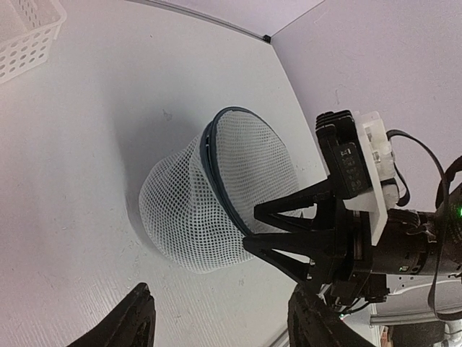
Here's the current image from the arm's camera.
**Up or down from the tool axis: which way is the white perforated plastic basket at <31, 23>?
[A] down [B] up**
B

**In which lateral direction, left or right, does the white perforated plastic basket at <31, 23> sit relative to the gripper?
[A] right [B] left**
B

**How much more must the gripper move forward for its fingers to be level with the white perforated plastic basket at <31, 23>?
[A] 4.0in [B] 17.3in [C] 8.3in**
C

